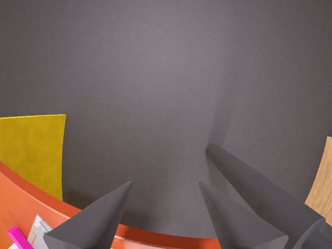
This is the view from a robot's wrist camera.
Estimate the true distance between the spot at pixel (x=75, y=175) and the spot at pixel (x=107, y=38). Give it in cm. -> 85.6cm
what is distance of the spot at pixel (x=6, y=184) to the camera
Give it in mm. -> 143mm
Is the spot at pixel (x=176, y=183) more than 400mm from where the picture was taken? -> yes
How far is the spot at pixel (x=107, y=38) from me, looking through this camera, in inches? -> 29.4in
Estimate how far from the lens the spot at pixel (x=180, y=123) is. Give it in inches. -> 30.8in
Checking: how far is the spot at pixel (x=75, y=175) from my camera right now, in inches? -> 32.1in
